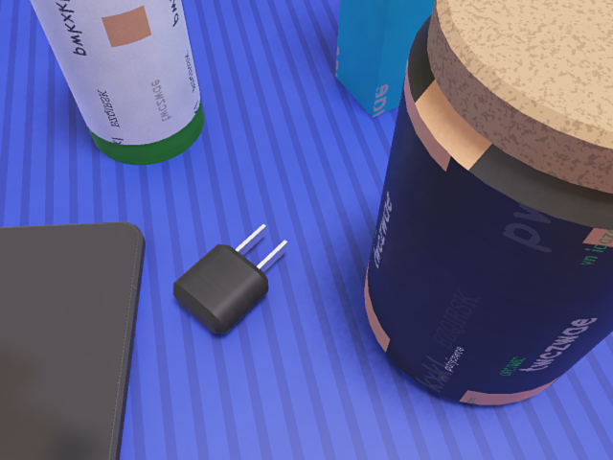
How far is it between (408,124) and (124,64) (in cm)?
14.0

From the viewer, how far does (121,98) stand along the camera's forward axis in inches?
9.50

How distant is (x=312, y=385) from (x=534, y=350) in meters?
0.088

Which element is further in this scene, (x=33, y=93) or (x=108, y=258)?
(x=33, y=93)

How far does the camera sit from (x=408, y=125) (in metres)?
0.138

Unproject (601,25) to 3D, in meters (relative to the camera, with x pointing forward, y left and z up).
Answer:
(0.116, -0.061, 0.042)

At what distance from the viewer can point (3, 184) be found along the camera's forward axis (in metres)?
0.271

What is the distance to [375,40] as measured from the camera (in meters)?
0.261

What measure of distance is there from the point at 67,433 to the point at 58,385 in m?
0.019

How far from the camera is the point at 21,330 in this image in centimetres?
22.0

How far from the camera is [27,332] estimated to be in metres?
0.220

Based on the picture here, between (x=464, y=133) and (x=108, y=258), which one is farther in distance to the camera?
(x=108, y=258)

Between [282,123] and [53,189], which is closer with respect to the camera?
[53,189]

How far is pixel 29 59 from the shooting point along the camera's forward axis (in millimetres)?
322

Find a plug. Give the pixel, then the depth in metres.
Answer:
(225, 284), 0.224 metres

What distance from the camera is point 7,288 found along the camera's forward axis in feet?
0.756

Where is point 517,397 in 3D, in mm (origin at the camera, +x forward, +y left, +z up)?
(202, -77, -61)

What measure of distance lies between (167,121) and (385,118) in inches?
4.47
